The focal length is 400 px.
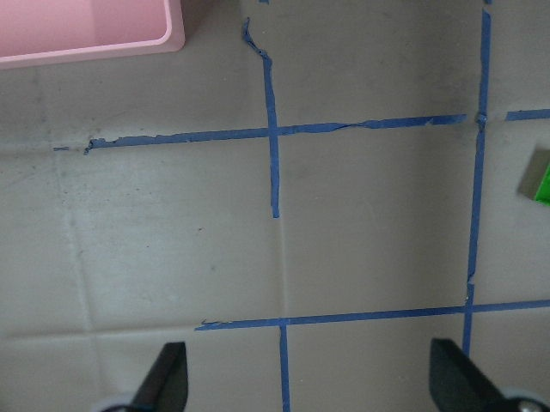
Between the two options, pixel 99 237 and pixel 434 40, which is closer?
pixel 434 40

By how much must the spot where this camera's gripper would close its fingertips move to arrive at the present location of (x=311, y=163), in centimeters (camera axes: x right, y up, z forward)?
(2.9, 10.7, 30.5)

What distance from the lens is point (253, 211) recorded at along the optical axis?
477mm

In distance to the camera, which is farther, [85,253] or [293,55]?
[85,253]

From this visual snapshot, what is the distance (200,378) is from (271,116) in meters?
0.352

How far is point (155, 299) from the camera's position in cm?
50.1

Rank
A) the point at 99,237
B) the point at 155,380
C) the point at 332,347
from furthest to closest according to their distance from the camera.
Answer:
1. the point at 332,347
2. the point at 99,237
3. the point at 155,380

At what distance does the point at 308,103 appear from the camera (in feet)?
1.474

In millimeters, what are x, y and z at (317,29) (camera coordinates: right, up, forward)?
(44, 191, 431)

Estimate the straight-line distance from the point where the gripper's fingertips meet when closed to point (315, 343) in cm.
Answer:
38.1

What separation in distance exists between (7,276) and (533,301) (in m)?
0.662

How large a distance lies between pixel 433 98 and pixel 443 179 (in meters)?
0.095

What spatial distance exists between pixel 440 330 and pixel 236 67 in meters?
0.413

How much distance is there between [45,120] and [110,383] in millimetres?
344

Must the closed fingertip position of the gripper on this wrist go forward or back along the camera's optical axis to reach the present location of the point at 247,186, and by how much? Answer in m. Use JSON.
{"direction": "forward", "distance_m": 0.310}

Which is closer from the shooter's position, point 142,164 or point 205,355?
point 142,164

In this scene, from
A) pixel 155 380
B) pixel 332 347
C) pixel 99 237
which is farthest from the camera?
pixel 332 347

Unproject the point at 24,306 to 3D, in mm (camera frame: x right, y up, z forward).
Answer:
(-318, -127, 502)

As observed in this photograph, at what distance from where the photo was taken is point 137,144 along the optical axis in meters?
0.457

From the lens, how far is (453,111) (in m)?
0.453

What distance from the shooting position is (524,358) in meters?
0.527

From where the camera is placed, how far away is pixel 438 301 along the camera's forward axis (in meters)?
0.507

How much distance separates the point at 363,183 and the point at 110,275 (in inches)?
12.95

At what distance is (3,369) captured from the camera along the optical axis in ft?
1.713

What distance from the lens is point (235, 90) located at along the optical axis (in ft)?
1.460

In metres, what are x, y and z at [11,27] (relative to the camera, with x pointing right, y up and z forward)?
(-0.284, 0.192, 0.424)

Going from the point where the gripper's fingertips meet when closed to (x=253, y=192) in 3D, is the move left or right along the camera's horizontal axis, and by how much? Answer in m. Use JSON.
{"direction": "left", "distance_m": 0.040}
